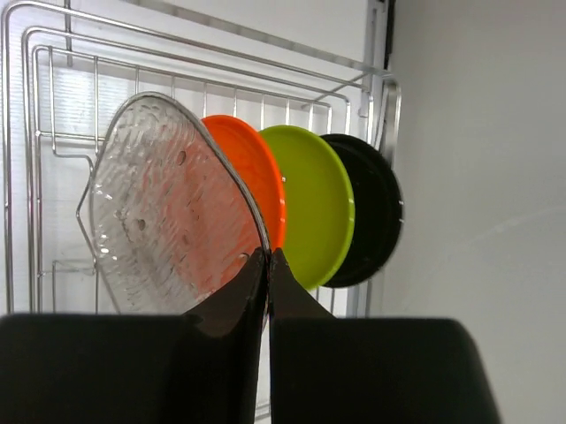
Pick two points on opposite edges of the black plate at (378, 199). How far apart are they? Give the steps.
True span ~ 12.9 cm
Edge pixels: (361, 140), (364, 280)
Apparent span = sqrt((364 - 361)**2 + (280 - 140)**2) = 140 px
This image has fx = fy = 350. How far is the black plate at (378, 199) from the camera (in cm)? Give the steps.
Depth = focal length * true span / apparent span = 350 * 12.9 / 140 = 32.2 cm
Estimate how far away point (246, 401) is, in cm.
7.0
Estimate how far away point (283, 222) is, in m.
0.23
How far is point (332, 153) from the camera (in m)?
0.27
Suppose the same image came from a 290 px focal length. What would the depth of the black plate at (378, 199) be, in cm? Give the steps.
Depth = focal length * true span / apparent span = 290 * 12.9 / 140 = 26.7 cm
